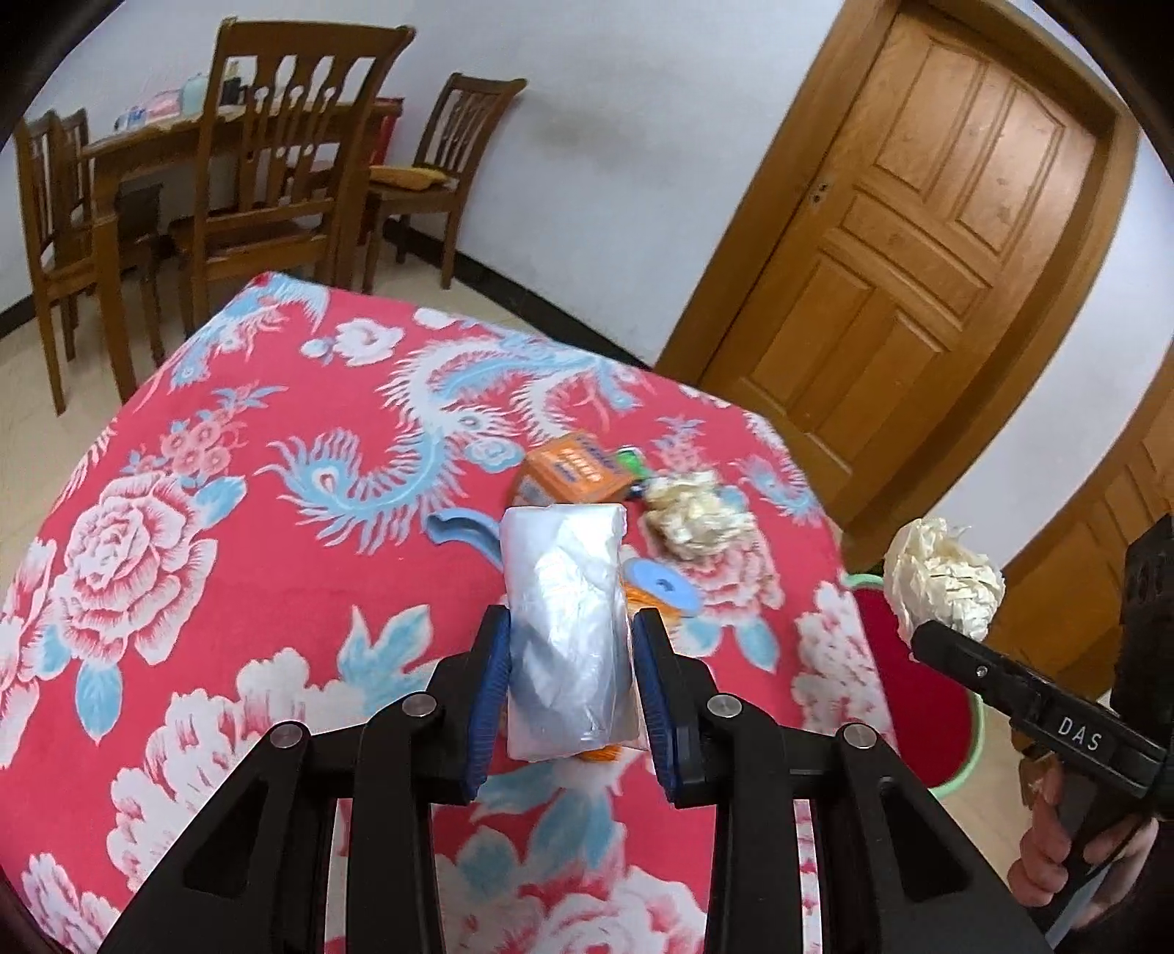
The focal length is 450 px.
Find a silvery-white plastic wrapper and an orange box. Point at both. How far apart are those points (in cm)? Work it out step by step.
Silvery-white plastic wrapper: at (566, 616), depth ≈ 10.7 cm
Orange box: at (575, 472), depth ≈ 23.2 cm
Offset in the image plane ≈ 4.2 cm
Depth offset = 23.2 - 10.7 = 12.5 cm
Total distance = √(offset in the image plane² + depth offset²) = √(4.2² + 12.5²) = 13.2 cm
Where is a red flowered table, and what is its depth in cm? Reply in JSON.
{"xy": [221, 514], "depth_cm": 18.3}
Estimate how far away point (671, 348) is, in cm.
136.8
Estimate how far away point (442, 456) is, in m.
0.269
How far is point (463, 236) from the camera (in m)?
1.623
